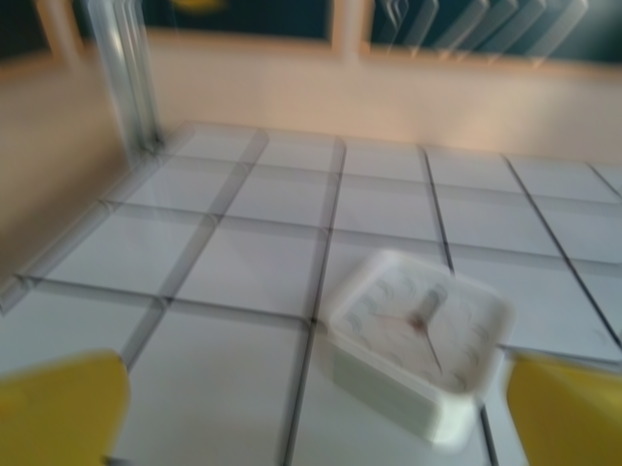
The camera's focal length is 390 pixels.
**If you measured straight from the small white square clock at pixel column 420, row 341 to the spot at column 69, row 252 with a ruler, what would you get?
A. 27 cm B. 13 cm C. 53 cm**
A

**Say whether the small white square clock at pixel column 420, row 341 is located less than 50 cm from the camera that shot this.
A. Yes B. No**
A

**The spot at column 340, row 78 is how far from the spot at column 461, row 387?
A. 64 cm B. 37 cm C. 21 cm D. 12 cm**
B

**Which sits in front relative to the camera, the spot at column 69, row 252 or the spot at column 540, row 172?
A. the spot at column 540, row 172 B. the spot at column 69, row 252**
B

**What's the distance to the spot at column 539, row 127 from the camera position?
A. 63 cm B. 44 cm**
B

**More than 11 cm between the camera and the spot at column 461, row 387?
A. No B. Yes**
B

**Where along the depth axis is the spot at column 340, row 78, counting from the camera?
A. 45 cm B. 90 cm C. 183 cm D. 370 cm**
A

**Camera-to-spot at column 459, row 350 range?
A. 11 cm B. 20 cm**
B

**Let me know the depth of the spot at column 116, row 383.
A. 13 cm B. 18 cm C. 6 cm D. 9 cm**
D

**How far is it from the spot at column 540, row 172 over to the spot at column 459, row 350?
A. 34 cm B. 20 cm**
A

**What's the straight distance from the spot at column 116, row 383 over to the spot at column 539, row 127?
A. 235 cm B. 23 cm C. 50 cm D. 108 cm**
C

